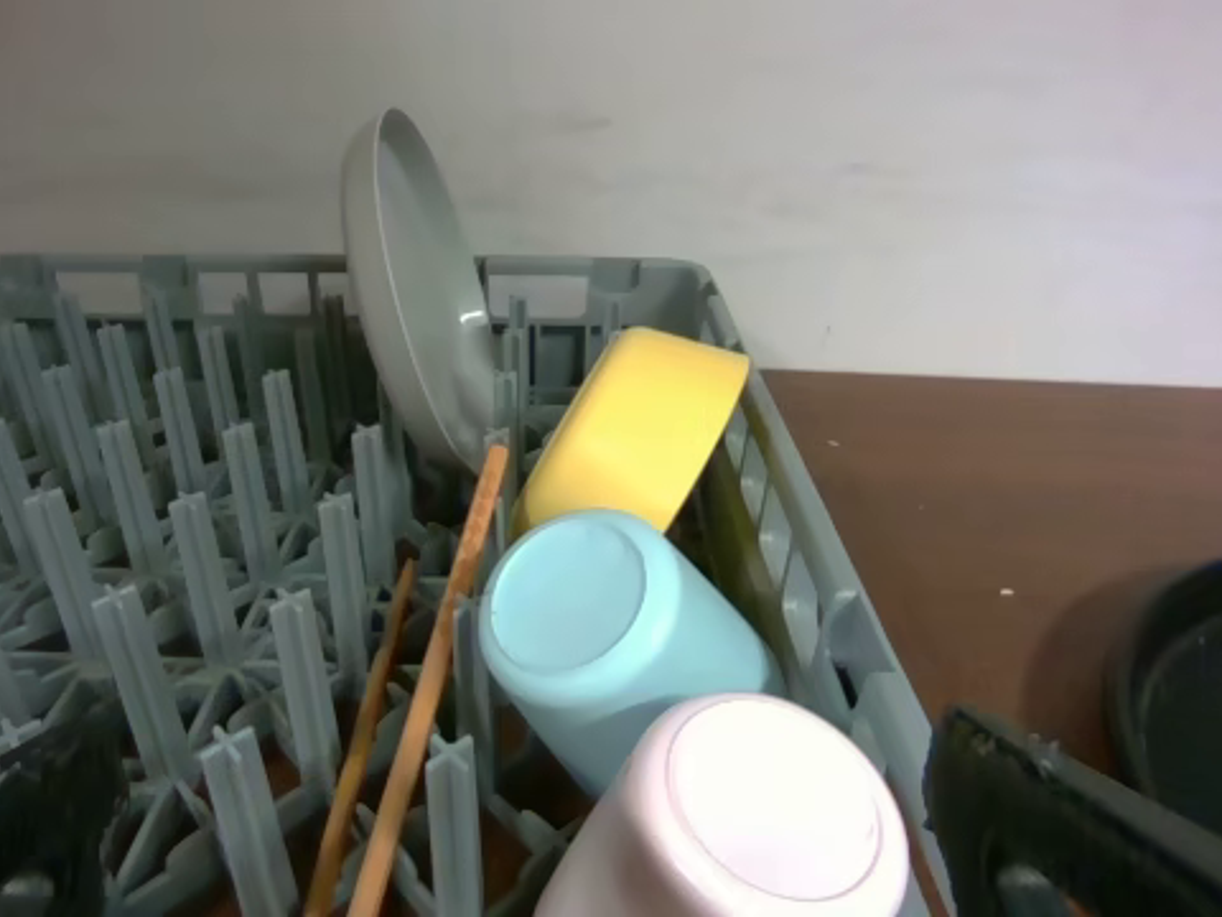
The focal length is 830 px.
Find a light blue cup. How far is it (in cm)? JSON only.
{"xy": [617, 638], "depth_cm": 20.2}
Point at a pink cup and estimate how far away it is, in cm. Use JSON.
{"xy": [747, 824], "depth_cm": 16.2}
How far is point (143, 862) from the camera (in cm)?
25.3
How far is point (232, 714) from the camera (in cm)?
31.6
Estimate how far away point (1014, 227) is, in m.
0.552
